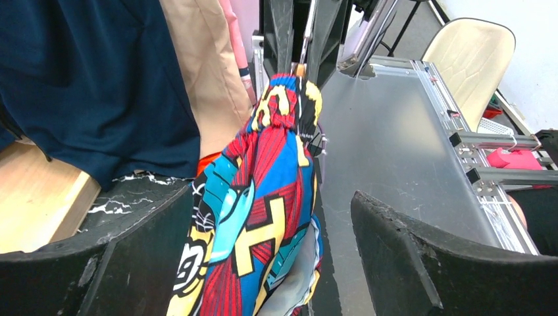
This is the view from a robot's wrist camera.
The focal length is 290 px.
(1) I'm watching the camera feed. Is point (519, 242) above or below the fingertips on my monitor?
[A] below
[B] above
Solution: A
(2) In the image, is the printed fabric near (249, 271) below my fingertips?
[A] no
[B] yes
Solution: B
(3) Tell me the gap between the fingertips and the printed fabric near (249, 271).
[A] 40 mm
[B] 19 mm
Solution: A
